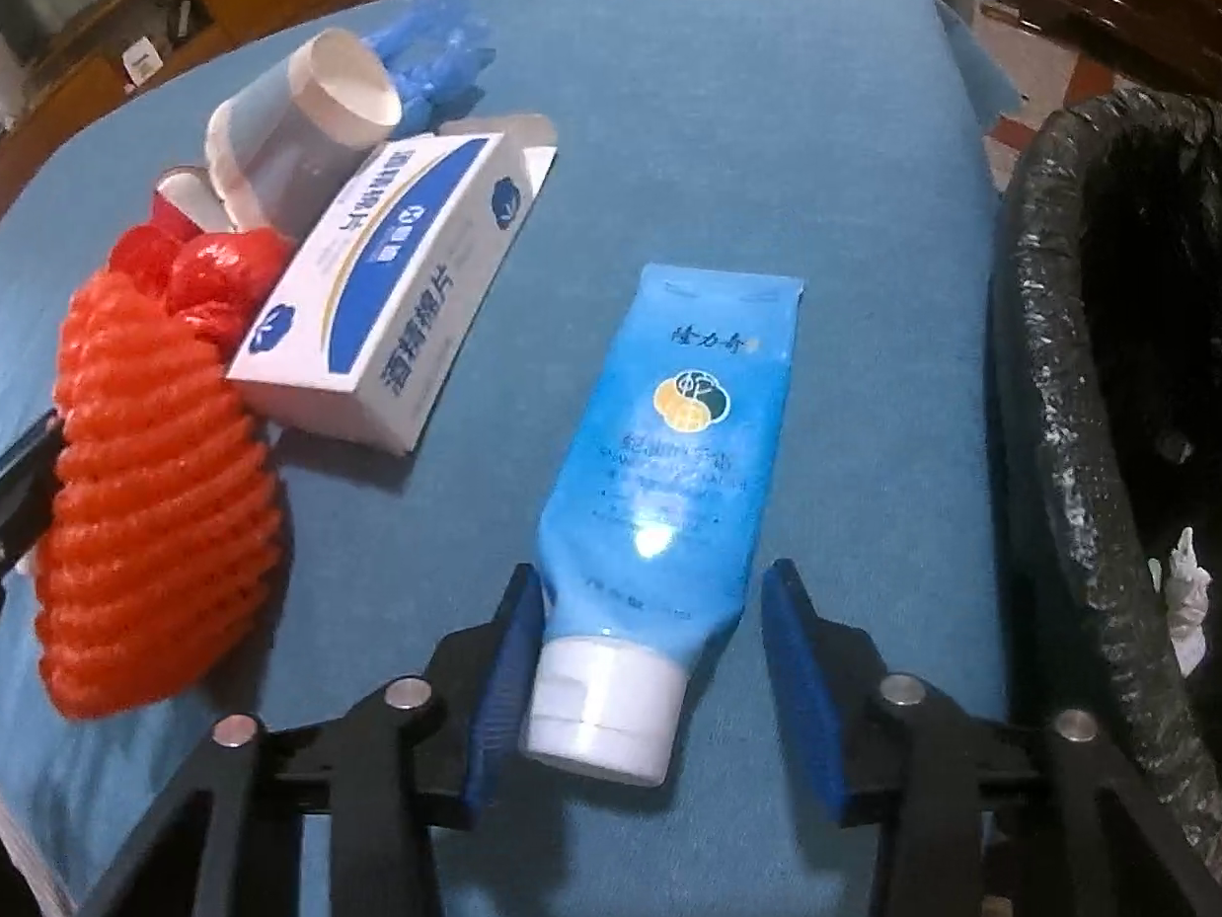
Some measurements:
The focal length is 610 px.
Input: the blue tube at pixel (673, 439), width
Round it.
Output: Approximately 0.04 m
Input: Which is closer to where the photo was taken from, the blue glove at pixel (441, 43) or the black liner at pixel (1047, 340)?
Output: The black liner
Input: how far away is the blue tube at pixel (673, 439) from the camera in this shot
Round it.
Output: Approximately 0.13 m
